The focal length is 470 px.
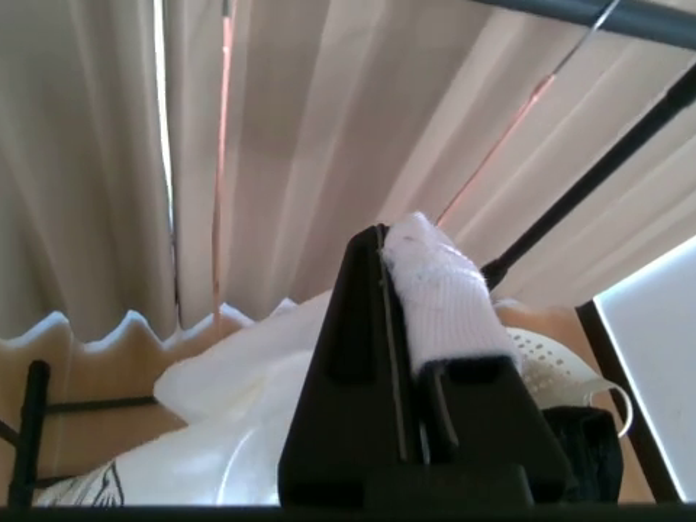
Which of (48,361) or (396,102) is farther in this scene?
(48,361)

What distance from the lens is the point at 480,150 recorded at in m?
0.81

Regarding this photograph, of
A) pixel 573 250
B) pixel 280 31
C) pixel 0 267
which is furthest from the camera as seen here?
pixel 573 250

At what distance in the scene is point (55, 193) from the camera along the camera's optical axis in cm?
78.6

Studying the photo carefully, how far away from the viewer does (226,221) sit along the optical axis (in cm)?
88.0

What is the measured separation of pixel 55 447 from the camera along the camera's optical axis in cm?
107.5

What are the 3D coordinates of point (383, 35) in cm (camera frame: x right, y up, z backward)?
(4.4, 28.0, -57.9)

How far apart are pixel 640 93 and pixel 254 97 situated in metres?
0.61

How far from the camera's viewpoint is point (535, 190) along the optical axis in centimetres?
95.3

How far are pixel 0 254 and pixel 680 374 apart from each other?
1.74 metres

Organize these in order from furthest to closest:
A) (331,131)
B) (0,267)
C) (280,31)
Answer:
(0,267)
(331,131)
(280,31)

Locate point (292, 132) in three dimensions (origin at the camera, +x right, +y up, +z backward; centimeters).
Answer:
(-8.4, 19.3, -70.4)

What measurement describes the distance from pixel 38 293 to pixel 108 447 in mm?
391

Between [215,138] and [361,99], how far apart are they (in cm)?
21.9

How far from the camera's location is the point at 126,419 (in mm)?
1147

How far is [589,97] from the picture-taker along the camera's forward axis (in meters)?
0.74

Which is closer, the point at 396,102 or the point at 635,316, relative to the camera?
the point at 396,102

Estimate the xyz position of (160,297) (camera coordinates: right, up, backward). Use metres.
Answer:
(-0.418, -0.082, -1.049)

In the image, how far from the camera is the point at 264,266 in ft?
3.42

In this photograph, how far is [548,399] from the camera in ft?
4.27

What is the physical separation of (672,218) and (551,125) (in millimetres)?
665

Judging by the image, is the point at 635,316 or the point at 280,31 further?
the point at 635,316

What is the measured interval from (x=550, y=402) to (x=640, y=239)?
0.52 metres
